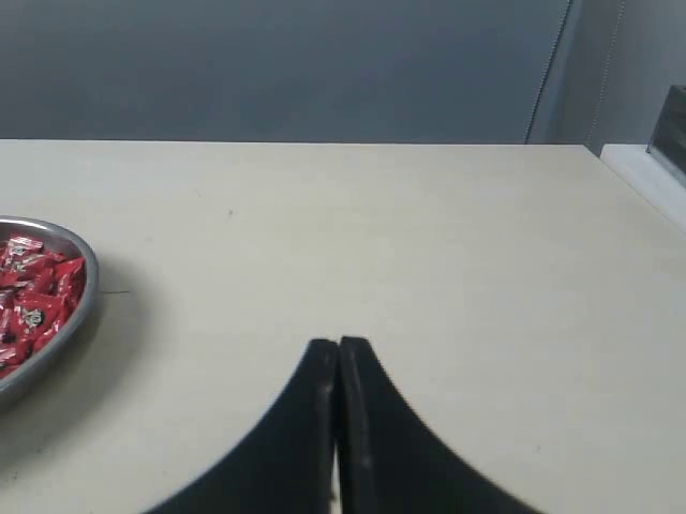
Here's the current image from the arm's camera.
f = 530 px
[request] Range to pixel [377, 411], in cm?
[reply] 8.4 centimeters
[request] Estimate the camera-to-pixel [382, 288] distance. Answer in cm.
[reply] 43.0 centimeters
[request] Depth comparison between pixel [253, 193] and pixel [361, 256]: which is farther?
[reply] pixel [253, 193]
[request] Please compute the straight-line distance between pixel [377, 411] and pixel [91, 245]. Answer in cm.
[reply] 44.5 centimeters
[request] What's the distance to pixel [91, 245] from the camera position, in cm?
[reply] 46.8 centimeters
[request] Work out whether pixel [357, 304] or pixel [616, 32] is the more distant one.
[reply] pixel [616, 32]
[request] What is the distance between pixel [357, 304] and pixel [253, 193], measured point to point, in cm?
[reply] 20.4 centimeters
